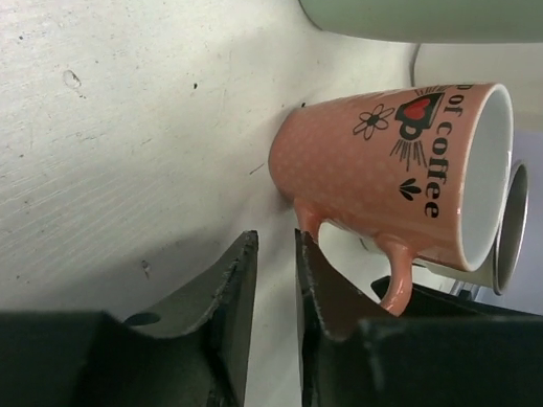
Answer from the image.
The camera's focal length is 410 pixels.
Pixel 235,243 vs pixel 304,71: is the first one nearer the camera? Yep
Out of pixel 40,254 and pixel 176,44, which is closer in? Pixel 40,254
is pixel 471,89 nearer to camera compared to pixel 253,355 Yep
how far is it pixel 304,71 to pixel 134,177 100 mm
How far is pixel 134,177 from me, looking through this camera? 135 mm
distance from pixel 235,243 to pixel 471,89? 94 mm
